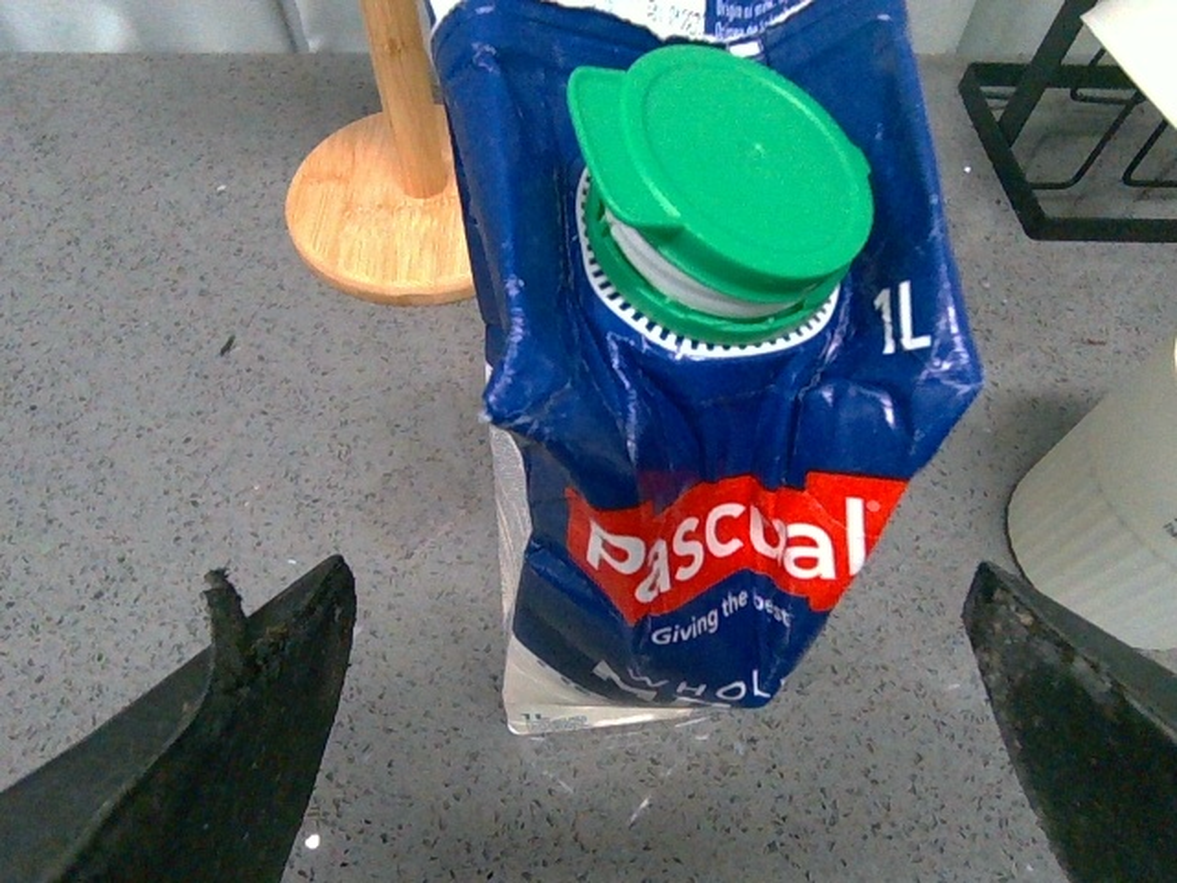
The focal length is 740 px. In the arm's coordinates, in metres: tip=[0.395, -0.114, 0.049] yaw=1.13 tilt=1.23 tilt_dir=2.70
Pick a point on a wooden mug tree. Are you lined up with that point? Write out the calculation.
Wooden mug tree: at (374, 212)
Where the gripper would land if lowered straight down: (660, 587)
Error right in the picture: about -0.107 m
Error up in the picture: about 0.253 m
Picture right, in the arm's axes = (cos(yaw), sin(yaw)) = (cos(1.13), sin(1.13)) = (0.427, 0.904)
Picture up, in the arm's axes = (-sin(yaw), cos(yaw)) = (-0.904, 0.427)
Move = error right * picture right + error up * picture up = -0.107 * (0.427, 0.904) + 0.253 * (-0.904, 0.427) = (-0.274, 0.011) m
Target = tip + move = (0.395, -0.114) + (-0.274, 0.011) = (0.121, -0.103) m
Length of the move = sqrt((-0.274)^2 + 0.011^2) = 0.274 m
Lined up (within 0.02 m)? 0.274 >= 0.02, so no
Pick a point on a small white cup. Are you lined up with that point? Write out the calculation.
Small white cup: at (1093, 510)
Where the gripper would land if lowered straight down: (660, 587)
Error right in the picture: about 0.149 m
Error up in the picture: about 0.081 m
Picture right, in the arm's axes = (cos(yaw), sin(yaw)) = (cos(1.13), sin(1.13)) = (0.427, 0.904)
Picture up, in the arm's axes = (-sin(yaw), cos(yaw)) = (-0.904, 0.427)
Move = error right * picture right + error up * picture up = 0.149 * (0.427, 0.904) + 0.081 * (-0.904, 0.427) = (-0.010, 0.169) m
Target = tip + move = (0.395, -0.114) + (-0.010, 0.169) = (0.385, 0.055) m
Length of the move = sqrt((-0.010)^2 + 0.169^2) = 0.169 m
Lined up (within 0.02 m)? 0.169 >= 0.02, so no
